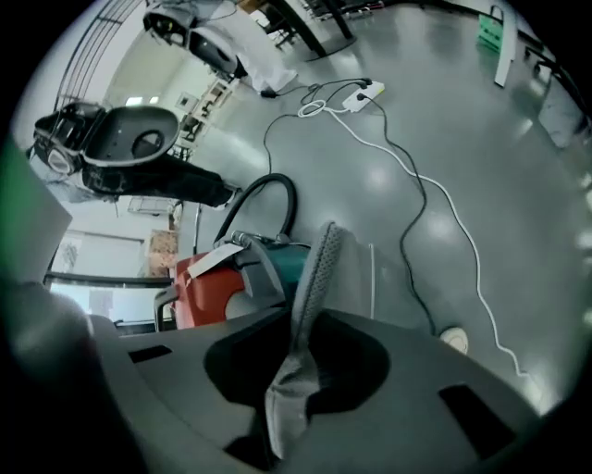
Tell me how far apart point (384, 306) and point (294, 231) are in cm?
43.0

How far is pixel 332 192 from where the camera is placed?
50.7 cm

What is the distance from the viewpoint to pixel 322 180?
0.537 metres

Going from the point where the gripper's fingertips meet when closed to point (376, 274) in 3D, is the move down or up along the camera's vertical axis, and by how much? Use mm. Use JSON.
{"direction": "down", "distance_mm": 54}

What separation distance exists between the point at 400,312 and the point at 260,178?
32.99 inches

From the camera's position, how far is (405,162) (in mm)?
363

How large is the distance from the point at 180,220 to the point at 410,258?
2.987m

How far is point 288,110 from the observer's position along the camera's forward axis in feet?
2.373

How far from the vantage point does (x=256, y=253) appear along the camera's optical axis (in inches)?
8.85

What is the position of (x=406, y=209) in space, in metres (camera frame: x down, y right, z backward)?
(-0.093, 0.328, -0.362)

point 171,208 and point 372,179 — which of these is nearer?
point 372,179

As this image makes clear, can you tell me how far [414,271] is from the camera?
0.335 metres

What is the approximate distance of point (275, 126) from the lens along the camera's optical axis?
771 millimetres

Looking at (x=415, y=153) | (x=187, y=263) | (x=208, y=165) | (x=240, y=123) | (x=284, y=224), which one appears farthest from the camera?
(x=208, y=165)

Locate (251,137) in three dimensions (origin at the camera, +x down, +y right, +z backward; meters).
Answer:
(-0.804, -0.372, -0.928)

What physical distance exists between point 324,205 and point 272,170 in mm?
396

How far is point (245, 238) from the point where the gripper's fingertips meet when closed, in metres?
0.174

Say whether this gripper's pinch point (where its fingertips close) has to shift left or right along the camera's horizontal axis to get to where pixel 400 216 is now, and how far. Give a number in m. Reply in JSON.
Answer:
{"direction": "right", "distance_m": 0.319}

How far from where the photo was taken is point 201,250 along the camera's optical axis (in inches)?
49.14

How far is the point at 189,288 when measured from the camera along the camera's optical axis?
5.64 inches

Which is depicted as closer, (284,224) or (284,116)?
(284,224)

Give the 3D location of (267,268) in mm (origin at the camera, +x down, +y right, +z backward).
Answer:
(44, -47, -210)

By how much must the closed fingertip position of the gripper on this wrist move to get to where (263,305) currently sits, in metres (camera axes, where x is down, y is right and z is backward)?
(0.030, -0.038, -0.061)

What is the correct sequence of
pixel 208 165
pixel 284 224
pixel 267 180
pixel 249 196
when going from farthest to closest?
pixel 208 165
pixel 249 196
pixel 267 180
pixel 284 224

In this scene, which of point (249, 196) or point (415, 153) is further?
point (249, 196)

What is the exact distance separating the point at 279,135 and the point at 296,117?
0.488ft

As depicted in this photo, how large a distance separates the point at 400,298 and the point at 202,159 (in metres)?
2.695
